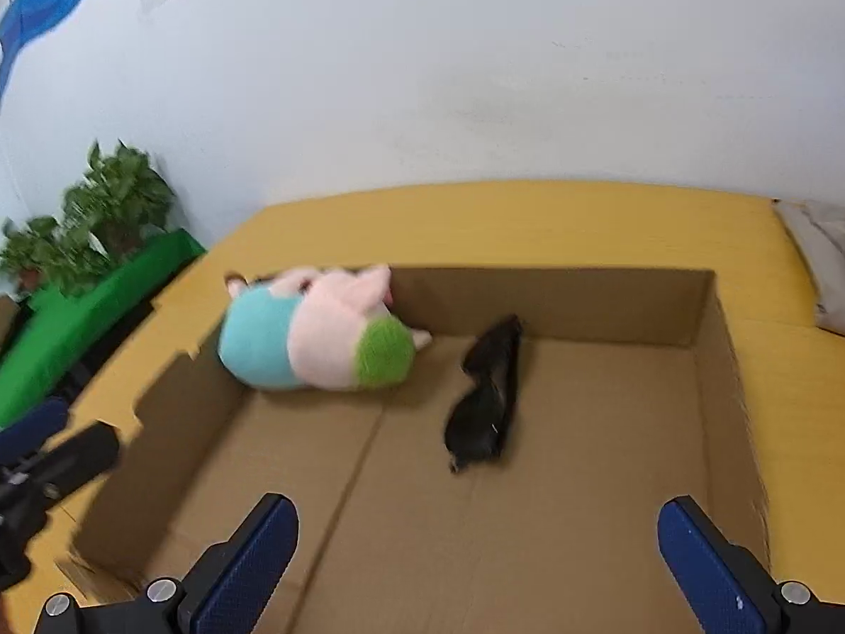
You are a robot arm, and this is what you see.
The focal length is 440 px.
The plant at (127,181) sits 74.8 centimetres from the camera.
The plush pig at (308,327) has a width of 9.5 centimetres.
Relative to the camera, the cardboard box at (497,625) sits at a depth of 22.1 centimetres.
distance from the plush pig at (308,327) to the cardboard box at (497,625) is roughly 25.0 centimetres
